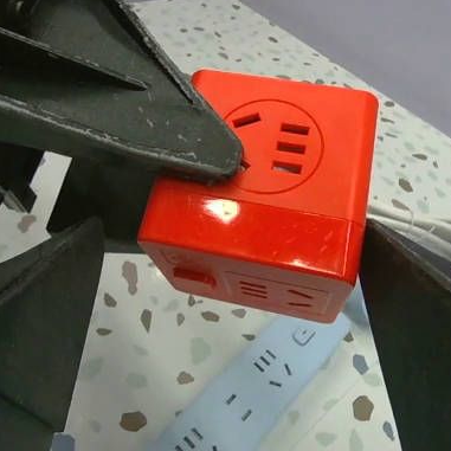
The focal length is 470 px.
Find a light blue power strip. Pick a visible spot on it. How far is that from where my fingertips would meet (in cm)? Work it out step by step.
Where the fingertips would meet: pixel (227, 230), depth ≈ 14.9 cm
Light blue power strip: pixel (270, 386), depth ≈ 29.0 cm
Forward = object depth - fingertip depth = 29.0 - 14.9 = 14.1 cm
Right of the fingertips ≈ 2.6 cm
Down from the fingertips ≈ 11.5 cm
Distance = √(forward² + right² + down²) = √(14.1² + 2.6² + 11.5²) = 18.4 cm
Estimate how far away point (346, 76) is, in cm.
69.0
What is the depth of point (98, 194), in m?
0.194
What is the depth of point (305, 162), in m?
0.128
